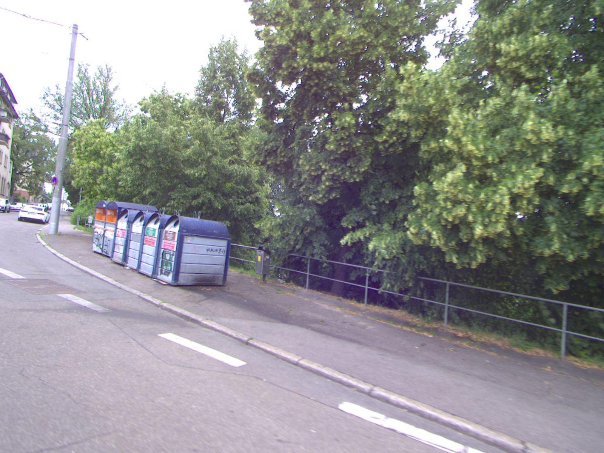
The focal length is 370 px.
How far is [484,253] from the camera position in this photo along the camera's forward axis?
5977 mm

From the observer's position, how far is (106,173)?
62.0ft

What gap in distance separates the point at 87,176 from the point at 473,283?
19286 millimetres

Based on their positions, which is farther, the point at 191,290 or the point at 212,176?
the point at 212,176

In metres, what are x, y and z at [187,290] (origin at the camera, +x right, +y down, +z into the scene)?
(-2.76, 1.47, 8.97)

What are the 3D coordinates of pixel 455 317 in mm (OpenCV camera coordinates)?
(3306, 1891, 7909)

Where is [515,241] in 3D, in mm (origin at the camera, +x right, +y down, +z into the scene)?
(3731, 256, 6433)

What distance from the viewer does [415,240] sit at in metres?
6.73

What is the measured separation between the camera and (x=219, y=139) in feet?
48.3

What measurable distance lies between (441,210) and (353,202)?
3642mm

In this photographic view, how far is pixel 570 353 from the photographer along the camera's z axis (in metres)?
7.41

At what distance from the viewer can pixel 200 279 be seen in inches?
377

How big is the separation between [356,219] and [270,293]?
2992 millimetres

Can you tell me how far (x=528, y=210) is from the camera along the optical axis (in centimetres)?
587

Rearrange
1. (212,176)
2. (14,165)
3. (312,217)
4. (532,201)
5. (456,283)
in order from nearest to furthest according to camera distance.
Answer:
(532,201) < (456,283) < (312,217) < (212,176) < (14,165)

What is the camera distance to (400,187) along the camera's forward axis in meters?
9.25

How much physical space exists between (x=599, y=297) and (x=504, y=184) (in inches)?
120

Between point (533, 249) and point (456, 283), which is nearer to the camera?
point (533, 249)

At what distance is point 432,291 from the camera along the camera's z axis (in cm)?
922

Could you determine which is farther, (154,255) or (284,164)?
(284,164)

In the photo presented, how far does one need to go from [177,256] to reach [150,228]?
1.80m

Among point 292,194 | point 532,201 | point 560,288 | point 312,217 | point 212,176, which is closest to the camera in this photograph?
point 532,201

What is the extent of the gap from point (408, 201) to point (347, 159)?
1.77 m
